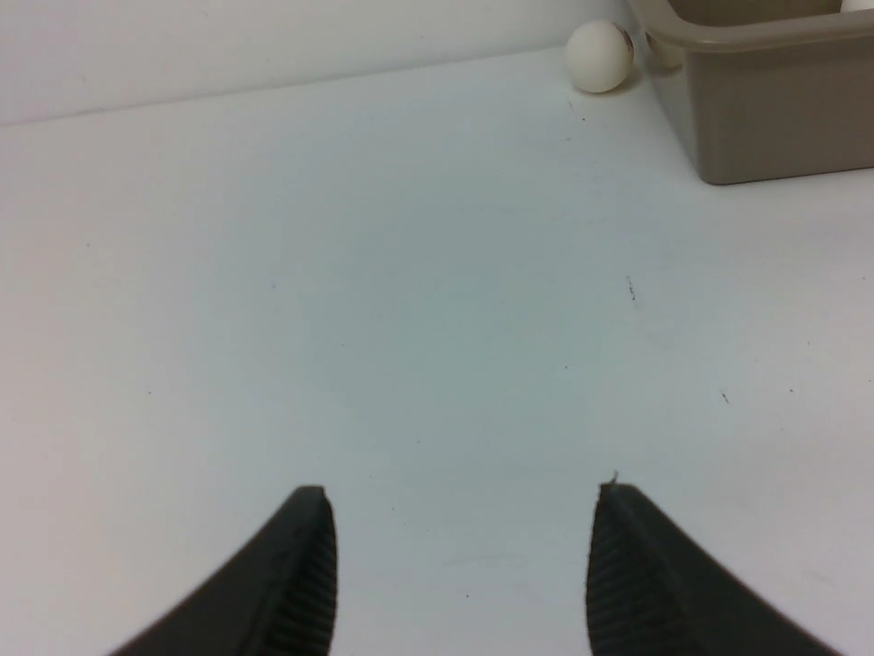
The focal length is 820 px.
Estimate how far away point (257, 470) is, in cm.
31.7
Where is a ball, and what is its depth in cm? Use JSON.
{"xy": [601, 51], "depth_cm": 49.1}
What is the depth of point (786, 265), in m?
0.370
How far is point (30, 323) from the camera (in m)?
0.406
